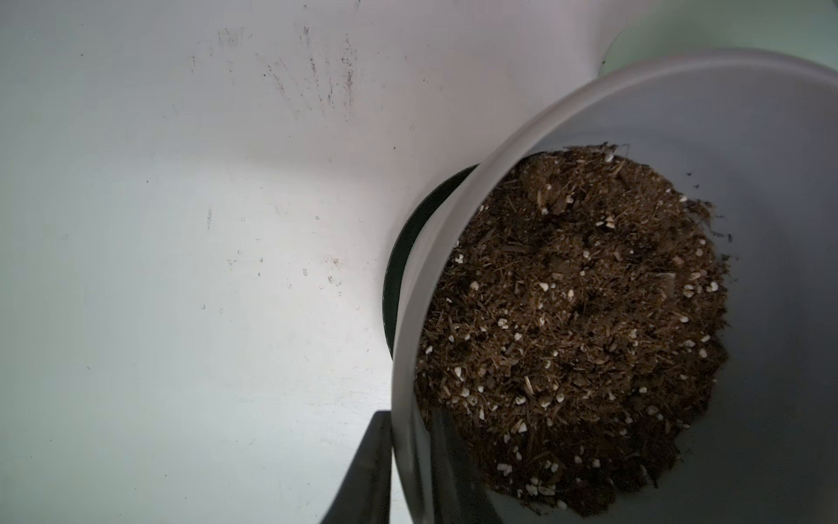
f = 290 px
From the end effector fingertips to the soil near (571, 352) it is 3.5 inches.
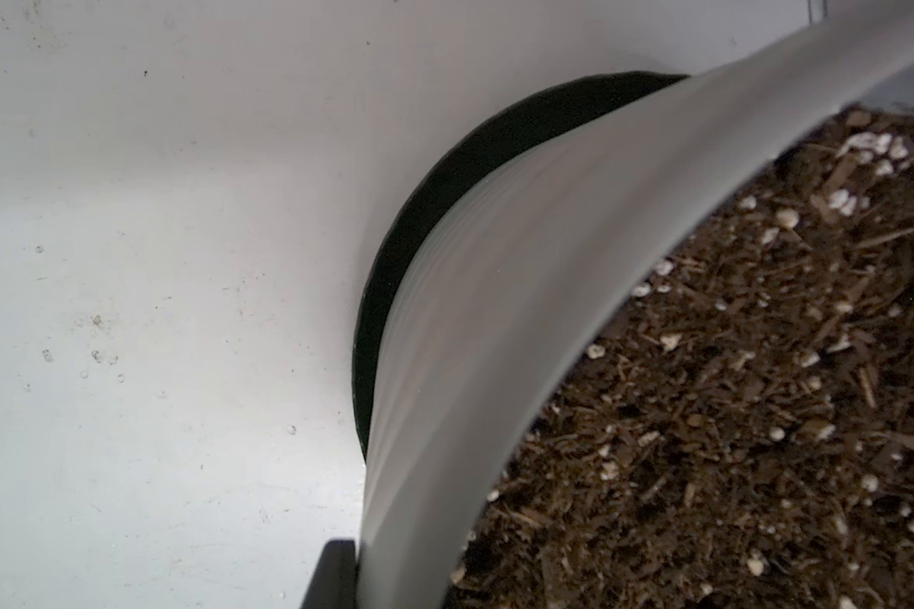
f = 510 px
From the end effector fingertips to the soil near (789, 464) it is 5.2 inches.
